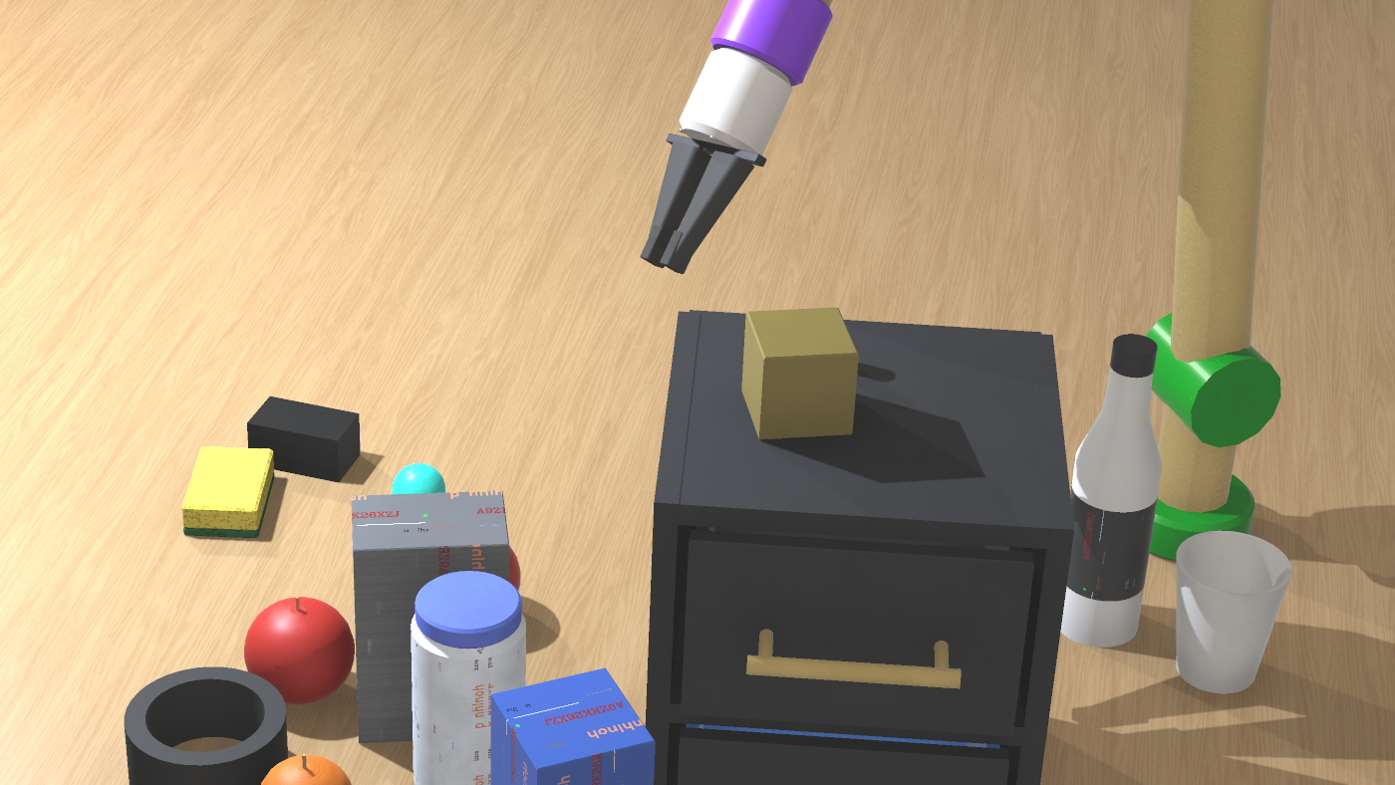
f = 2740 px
Given the block at column 799, row 373 and the sponge at column 228, row 492, return the one closer to the camera.
Options: the sponge | the block
the block
Given pixel column 55, row 165 and pixel column 1165, row 666, return the one closer to the camera.
Options: pixel column 55, row 165 | pixel column 1165, row 666
pixel column 1165, row 666
Given pixel column 202, row 529 and pixel column 861, row 380, return the one closer to the camera.
Options: pixel column 861, row 380 | pixel column 202, row 529
pixel column 861, row 380
Given pixel column 637, row 693 and pixel column 967, row 119, return the one closer to the camera.
Options: pixel column 967, row 119 | pixel column 637, row 693
pixel column 637, row 693
